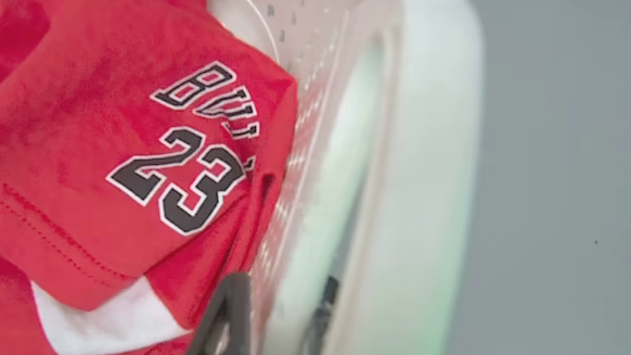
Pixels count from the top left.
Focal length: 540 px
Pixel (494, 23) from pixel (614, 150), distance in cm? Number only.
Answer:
14
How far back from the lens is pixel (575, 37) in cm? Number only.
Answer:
45
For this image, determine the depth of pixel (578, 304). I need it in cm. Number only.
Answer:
42
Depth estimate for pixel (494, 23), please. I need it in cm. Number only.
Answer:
45
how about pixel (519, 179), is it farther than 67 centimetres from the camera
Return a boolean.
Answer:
False
